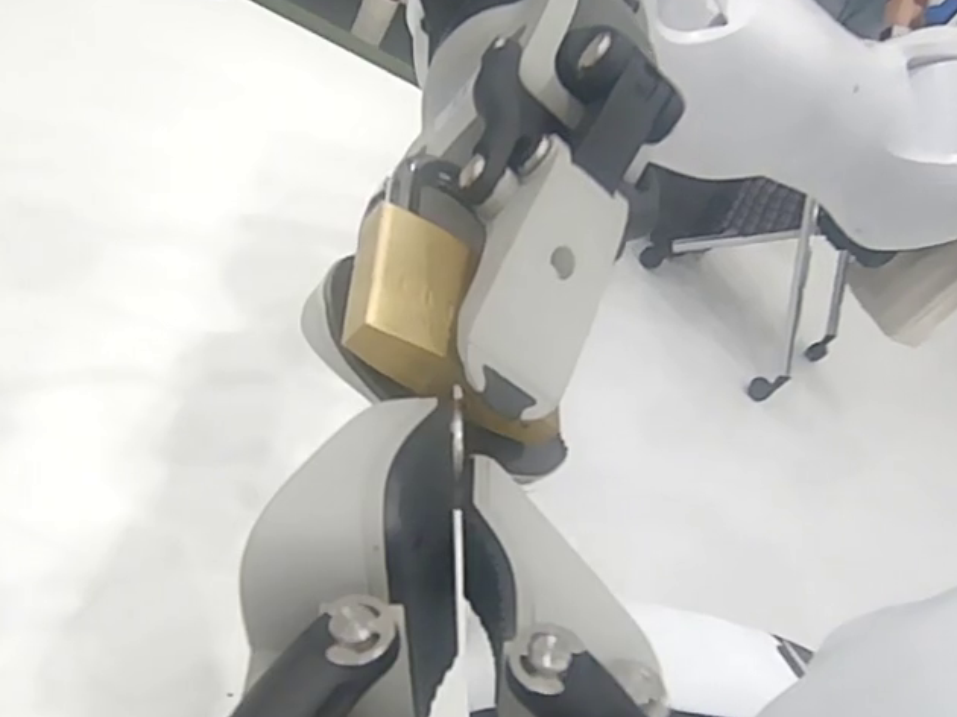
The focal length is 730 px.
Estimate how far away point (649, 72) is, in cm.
14.1
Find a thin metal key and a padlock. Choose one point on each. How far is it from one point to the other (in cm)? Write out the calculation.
Thin metal key: pixel (459, 436), depth ~ 12.7 cm
Padlock: pixel (410, 289), depth ~ 12.5 cm
Offset across the image ~ 2.7 cm
Depth offset = 12.7 - 12.5 = 0.2 cm
Distance = sqrt(offset across the image**2 + depth offset**2) = sqrt(2.7**2 + 0.2**2) = 2.7 cm
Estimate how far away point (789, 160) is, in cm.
38.1
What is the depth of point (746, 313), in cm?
226.9
